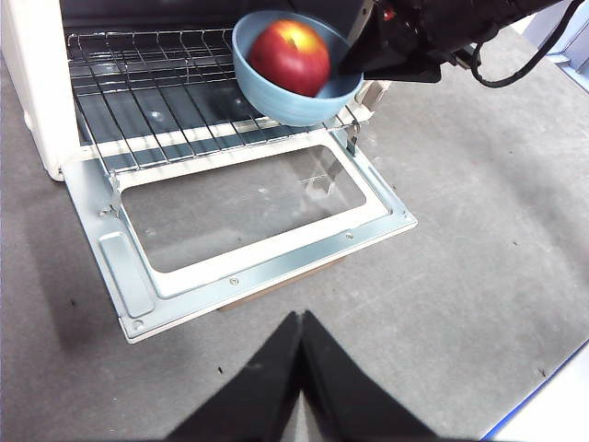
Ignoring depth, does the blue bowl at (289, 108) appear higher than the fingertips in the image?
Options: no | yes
yes
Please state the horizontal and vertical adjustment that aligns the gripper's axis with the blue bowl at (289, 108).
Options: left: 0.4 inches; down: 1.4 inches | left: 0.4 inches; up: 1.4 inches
left: 0.4 inches; up: 1.4 inches
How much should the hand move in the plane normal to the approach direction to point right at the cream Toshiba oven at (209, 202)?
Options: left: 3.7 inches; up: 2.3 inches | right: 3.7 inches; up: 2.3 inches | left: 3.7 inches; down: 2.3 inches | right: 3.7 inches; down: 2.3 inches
left: 3.7 inches; down: 2.3 inches
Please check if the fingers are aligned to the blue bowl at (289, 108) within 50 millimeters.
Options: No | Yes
Yes
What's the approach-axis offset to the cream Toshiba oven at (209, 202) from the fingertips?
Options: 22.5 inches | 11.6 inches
11.6 inches
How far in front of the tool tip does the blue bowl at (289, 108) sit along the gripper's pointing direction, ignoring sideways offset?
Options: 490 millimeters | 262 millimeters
262 millimeters
